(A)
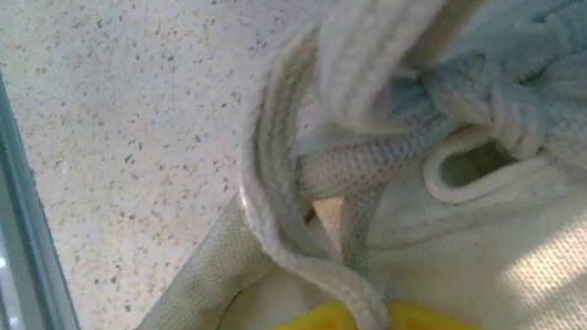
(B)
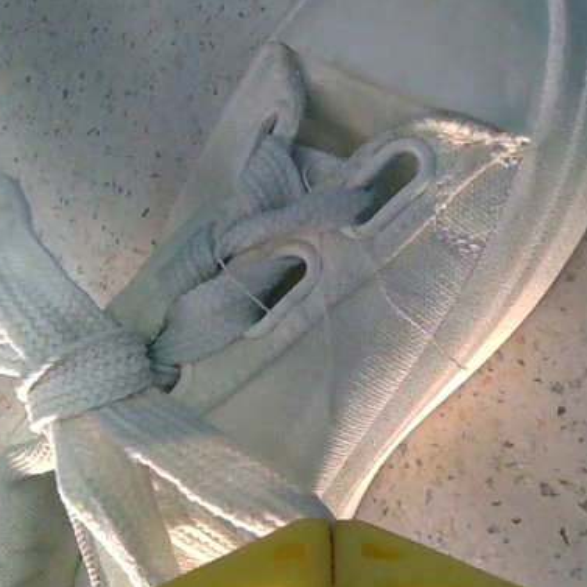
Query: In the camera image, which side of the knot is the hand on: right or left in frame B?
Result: right
